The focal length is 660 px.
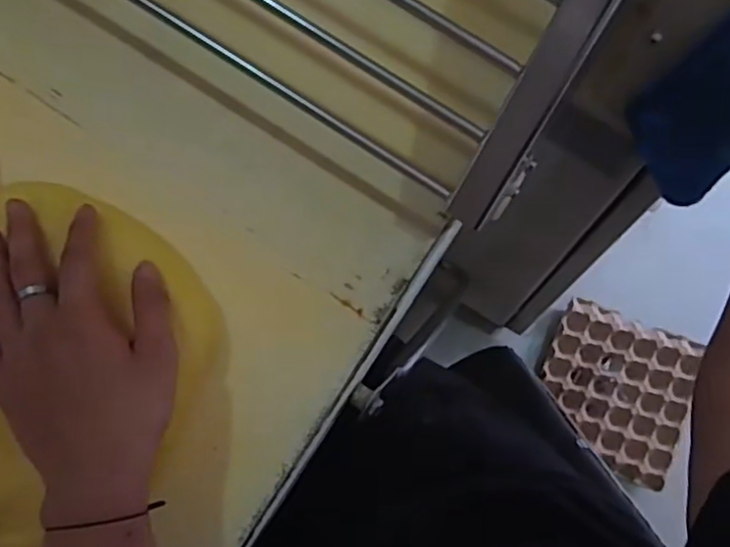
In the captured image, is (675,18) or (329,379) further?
(675,18)

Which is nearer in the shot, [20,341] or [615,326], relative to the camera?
[20,341]

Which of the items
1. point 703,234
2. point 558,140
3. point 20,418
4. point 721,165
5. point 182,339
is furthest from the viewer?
point 703,234

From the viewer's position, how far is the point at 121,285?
396 millimetres

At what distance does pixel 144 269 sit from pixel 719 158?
18.24 inches

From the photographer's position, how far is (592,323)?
1.25 m

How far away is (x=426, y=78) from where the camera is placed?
0.45 meters

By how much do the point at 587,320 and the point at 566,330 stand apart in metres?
0.05

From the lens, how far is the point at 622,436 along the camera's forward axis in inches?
48.12

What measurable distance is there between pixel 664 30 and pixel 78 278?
0.45 meters

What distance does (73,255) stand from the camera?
400 millimetres

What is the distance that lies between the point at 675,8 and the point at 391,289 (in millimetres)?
303

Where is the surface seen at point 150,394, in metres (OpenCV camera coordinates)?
(-0.114, 0.066, 0.370)

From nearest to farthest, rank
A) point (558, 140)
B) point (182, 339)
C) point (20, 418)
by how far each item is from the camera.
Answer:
point (20, 418) < point (182, 339) < point (558, 140)

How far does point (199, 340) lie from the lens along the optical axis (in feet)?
1.37

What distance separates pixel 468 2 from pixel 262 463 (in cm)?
34.5

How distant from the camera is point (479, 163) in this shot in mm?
361

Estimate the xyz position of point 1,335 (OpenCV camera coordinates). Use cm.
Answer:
(-19.6, 3.5, 38.3)

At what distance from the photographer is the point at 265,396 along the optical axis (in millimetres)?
433

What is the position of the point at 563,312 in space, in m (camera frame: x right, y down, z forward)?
(0.386, 0.075, 1.241)

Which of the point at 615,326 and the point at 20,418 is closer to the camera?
the point at 20,418

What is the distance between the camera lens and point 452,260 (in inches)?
41.62
